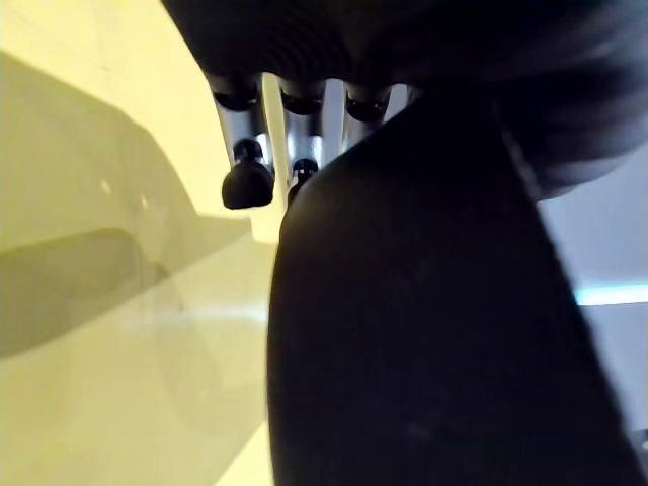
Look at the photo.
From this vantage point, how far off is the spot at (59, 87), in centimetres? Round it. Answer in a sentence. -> I'd say 9cm.
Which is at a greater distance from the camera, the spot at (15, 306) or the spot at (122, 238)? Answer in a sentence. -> It's the spot at (122, 238).
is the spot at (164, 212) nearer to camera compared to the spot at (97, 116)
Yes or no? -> no
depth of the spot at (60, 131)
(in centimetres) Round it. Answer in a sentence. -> It's roughly 9cm from the lens.
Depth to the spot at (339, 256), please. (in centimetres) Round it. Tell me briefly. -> Looks like 6cm.
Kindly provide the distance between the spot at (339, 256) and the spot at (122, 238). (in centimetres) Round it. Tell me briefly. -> Looks like 9cm.
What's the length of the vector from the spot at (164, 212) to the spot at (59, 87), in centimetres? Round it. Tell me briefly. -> Just about 5cm.
